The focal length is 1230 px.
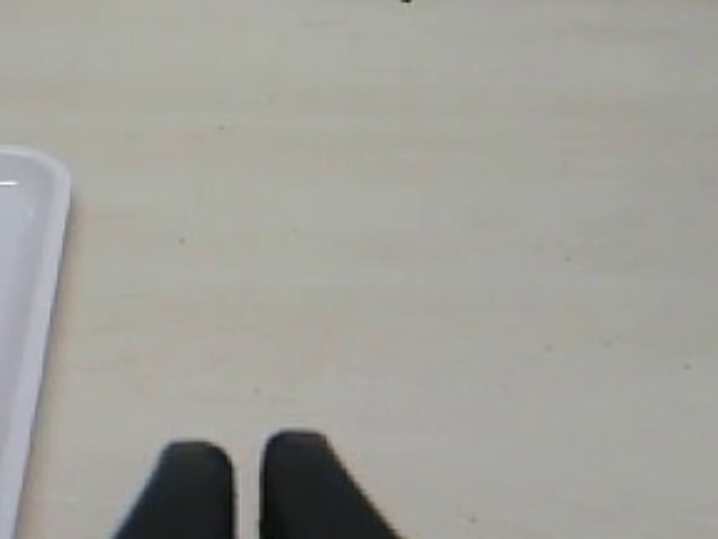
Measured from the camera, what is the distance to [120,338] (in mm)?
417

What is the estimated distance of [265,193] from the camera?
0.499 metres

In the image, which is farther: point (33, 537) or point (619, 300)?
point (619, 300)

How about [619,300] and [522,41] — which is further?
[522,41]

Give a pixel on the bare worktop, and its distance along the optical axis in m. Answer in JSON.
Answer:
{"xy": [599, 240], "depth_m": 0.493}

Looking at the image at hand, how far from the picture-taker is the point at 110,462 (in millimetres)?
367

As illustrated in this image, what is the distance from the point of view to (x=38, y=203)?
46.9 cm

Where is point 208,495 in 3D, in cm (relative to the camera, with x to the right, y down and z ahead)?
(-1.3, 1.9, 10.3)

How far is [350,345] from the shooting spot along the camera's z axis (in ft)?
1.395

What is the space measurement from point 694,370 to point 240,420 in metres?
0.156

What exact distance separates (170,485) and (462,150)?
1.469ft

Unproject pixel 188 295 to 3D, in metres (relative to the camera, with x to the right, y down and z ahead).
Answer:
(-0.061, 0.010, 0.440)

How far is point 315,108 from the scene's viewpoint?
0.562 m

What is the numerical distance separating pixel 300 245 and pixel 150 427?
0.115m

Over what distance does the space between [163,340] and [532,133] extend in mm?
218

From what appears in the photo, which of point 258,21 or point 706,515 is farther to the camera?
point 258,21

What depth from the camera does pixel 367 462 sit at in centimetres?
38.1

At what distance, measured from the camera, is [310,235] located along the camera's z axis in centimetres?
47.8
